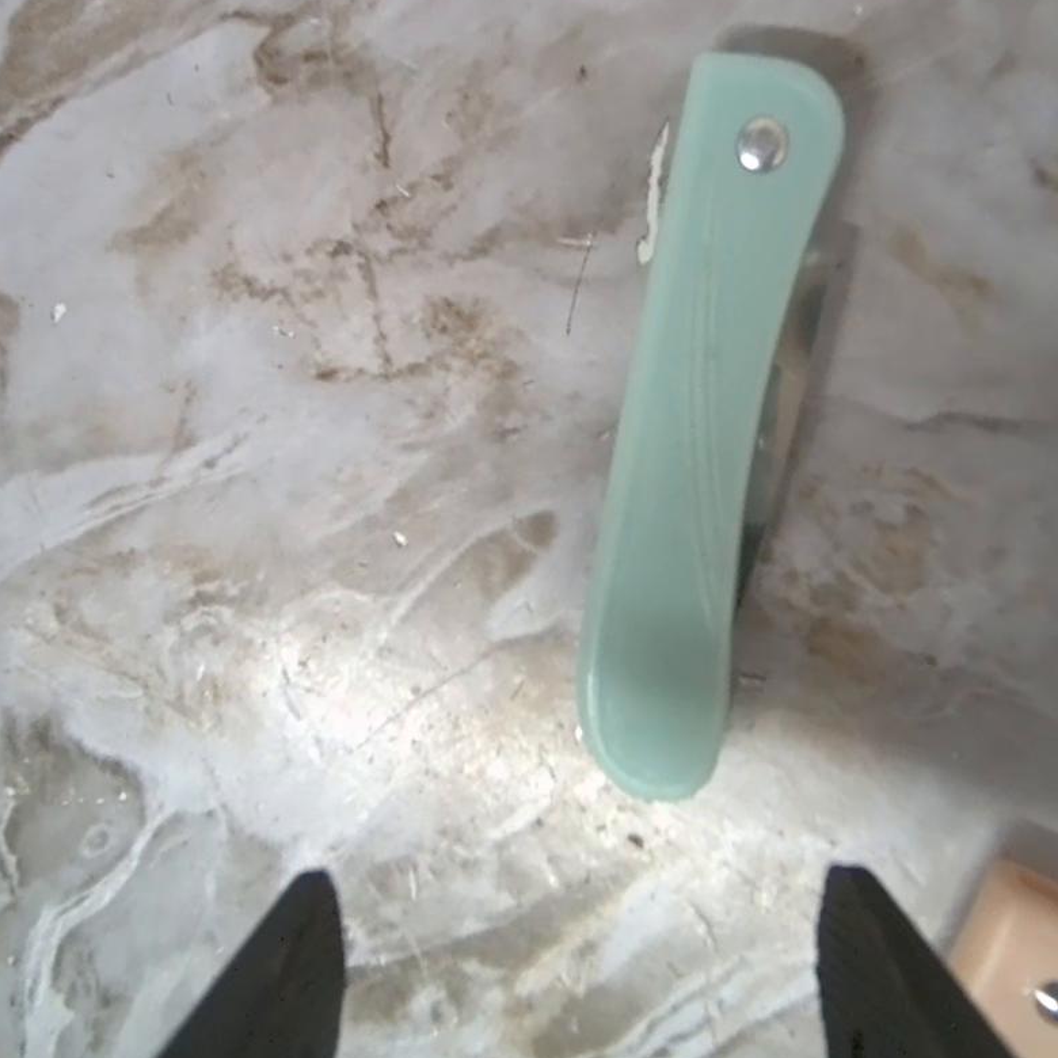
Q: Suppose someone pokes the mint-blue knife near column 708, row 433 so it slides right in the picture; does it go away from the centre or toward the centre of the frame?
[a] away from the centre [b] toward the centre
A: a
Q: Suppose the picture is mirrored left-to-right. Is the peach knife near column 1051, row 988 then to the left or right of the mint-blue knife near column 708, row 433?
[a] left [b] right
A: a
